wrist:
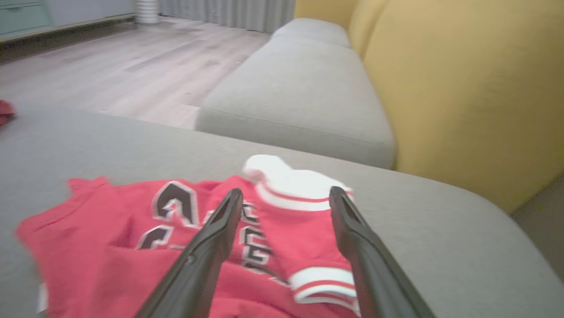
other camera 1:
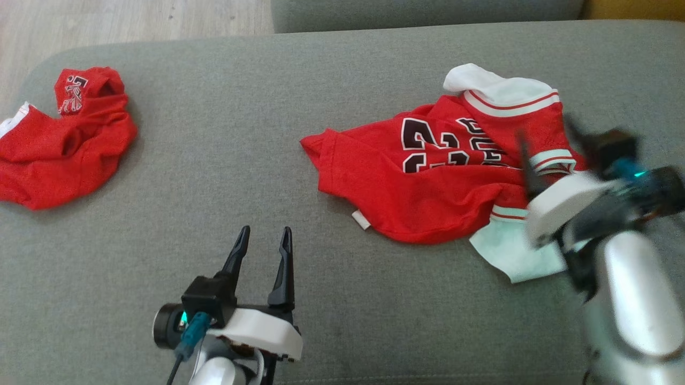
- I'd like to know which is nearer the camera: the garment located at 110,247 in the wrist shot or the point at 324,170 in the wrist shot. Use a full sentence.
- Looking at the garment located at 110,247 in the wrist shot and the point at 324,170 in the wrist shot, the camera sits closer to the garment located at 110,247 in the wrist shot.
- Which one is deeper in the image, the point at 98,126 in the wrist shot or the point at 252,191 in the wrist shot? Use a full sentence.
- Between the point at 252,191 in the wrist shot and the point at 98,126 in the wrist shot, the greater distance from the camera belongs to the point at 98,126 in the wrist shot.
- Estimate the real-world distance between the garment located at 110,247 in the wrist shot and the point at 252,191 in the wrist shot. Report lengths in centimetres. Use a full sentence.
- The vector from the garment located at 110,247 in the wrist shot to the point at 252,191 in the wrist shot has a length of 13.4 cm.
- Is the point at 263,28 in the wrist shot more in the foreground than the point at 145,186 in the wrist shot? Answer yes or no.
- No
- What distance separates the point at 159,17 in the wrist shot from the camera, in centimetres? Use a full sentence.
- The z-distance from the camera to the point at 159,17 in the wrist shot is 304.8 cm.
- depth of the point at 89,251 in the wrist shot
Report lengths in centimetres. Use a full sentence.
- Along the camera's viewing axis, the point at 89,251 in the wrist shot is 18.4 cm out.
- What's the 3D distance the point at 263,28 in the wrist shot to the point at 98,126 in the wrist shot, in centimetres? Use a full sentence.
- The point at 263,28 in the wrist shot and the point at 98,126 in the wrist shot are 354.4 cm apart.
